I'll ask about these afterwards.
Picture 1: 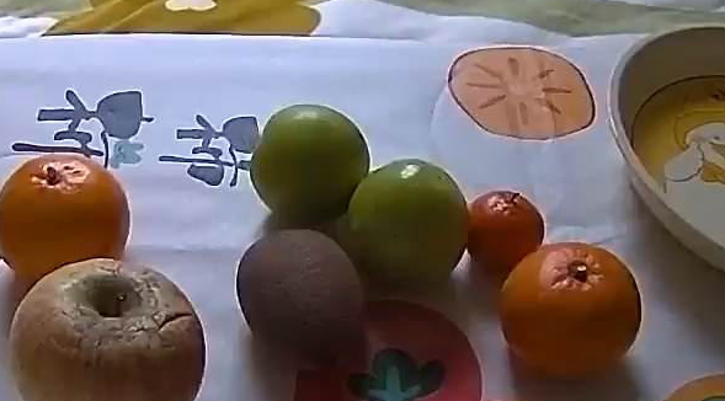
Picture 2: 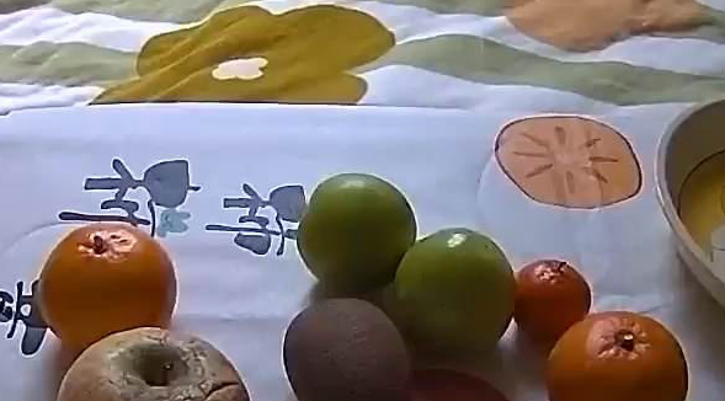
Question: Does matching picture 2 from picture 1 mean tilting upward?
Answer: yes

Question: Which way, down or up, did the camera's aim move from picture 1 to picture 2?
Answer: up

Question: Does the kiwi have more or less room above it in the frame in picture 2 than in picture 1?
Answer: more

